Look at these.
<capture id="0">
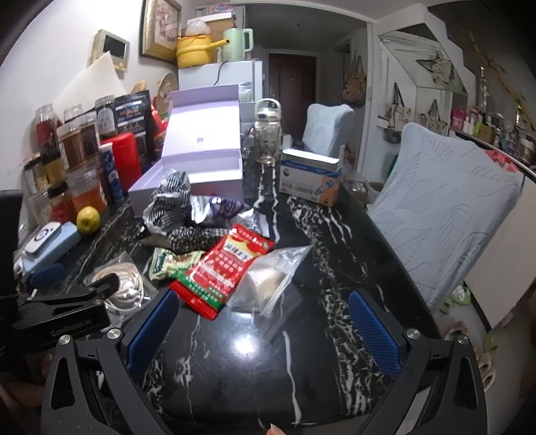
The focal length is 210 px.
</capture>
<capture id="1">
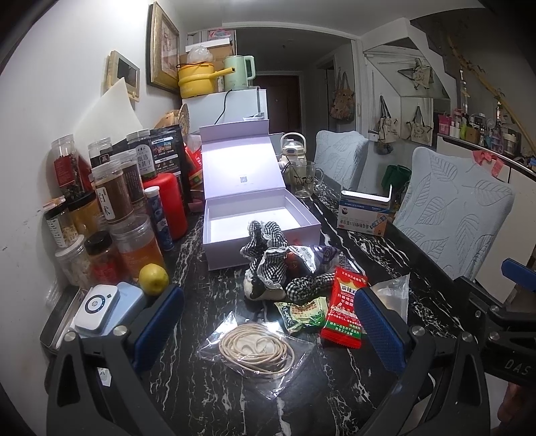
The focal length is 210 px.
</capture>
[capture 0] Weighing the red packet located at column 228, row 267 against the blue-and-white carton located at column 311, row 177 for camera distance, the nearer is the red packet.
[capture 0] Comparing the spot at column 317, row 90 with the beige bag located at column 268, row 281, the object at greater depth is the spot at column 317, row 90.
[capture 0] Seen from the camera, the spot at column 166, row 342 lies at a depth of 16.4 cm.
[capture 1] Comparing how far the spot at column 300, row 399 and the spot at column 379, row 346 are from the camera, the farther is the spot at column 300, row 399.
